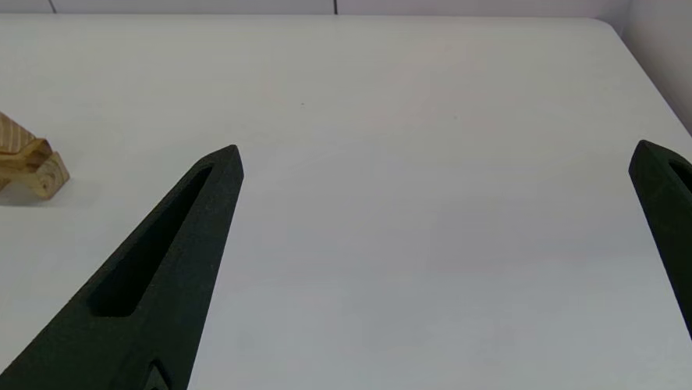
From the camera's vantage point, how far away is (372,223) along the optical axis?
15.28 inches

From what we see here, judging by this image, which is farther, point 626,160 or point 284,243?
point 626,160

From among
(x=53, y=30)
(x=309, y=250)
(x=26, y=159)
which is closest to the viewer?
(x=309, y=250)

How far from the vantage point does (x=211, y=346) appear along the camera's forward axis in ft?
1.043

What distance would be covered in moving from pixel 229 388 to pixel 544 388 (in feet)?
0.588

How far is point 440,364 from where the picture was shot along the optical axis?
0.296 metres

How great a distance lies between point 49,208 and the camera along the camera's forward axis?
425 mm

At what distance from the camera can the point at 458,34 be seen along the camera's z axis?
0.633 meters

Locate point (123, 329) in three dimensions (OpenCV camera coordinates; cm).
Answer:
(-3.2, 2.0, 7.7)

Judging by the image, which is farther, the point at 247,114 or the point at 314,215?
the point at 247,114

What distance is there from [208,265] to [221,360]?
0.226 metres

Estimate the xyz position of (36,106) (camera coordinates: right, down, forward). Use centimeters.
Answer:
(-32.1, -9.2, 54.9)

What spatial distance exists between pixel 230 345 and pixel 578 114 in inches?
15.23

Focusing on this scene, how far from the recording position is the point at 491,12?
668 mm

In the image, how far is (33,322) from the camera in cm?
34.1

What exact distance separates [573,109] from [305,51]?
1.048 feet

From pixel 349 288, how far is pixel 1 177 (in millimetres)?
299

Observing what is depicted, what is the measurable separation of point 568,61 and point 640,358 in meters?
0.387

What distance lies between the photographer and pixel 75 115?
1.742ft

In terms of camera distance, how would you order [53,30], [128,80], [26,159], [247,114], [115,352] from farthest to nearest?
[53,30] → [128,80] → [247,114] → [26,159] → [115,352]

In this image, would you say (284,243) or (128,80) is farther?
(128,80)

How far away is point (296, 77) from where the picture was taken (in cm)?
56.8

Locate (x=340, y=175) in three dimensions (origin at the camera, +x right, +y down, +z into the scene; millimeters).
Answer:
(-4, -17, 434)
